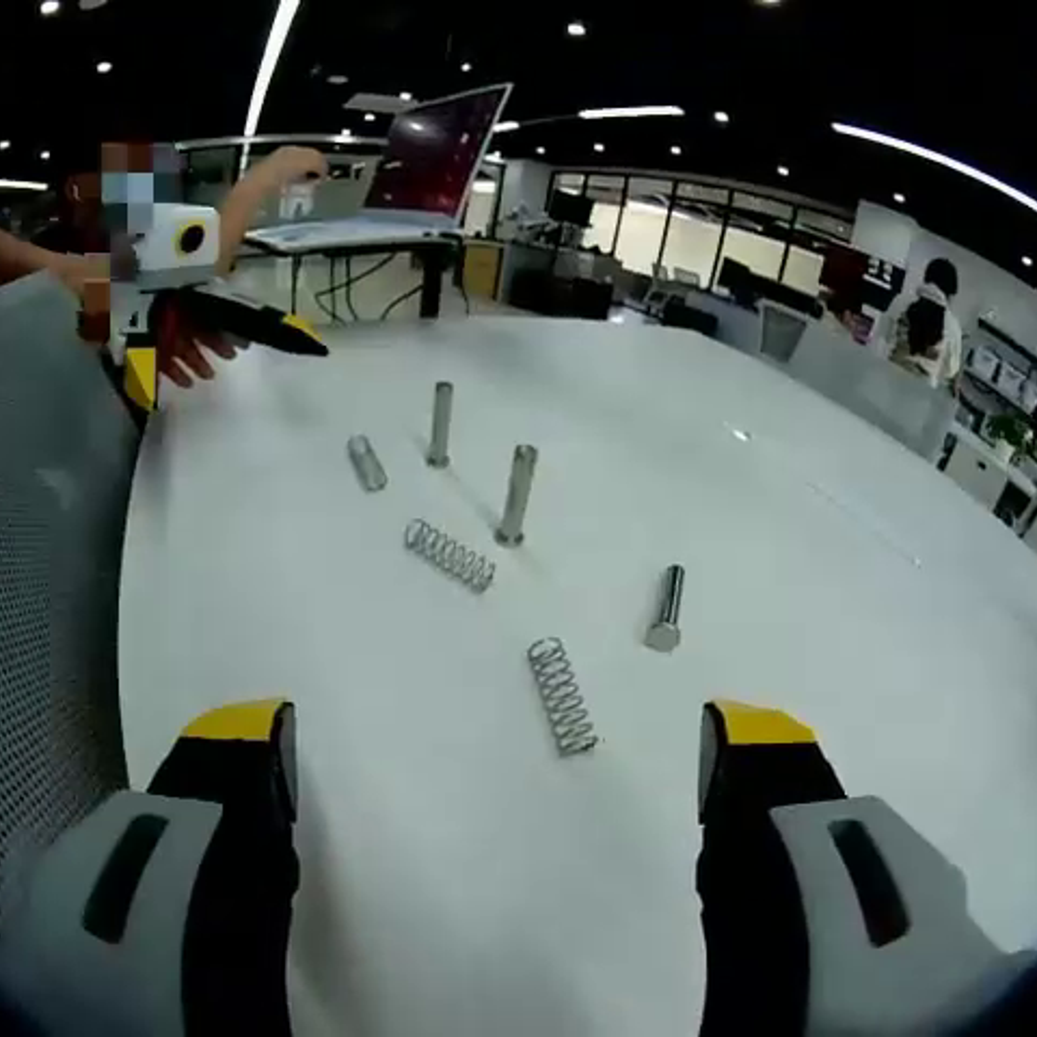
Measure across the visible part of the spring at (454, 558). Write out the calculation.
Actual size ≈ 5.3 cm
Opposite edges: (406, 530), (492, 581)
Apparent size = √((492 − 406)² + (581 − 530)²) = 100 px
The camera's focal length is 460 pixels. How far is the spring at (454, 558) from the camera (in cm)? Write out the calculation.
Distance from the camera = focal length × actual size ÷ apparent size = 460 × 5.3 ÷ 100 = 24.4 cm
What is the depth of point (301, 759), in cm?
13.3
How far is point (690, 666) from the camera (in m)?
0.188
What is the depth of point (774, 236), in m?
3.515
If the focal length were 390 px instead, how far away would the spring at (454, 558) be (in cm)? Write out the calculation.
Distance from the camera = focal length × actual size ÷ apparent size = 390 × 5.3 ÷ 100 = 20.7 cm
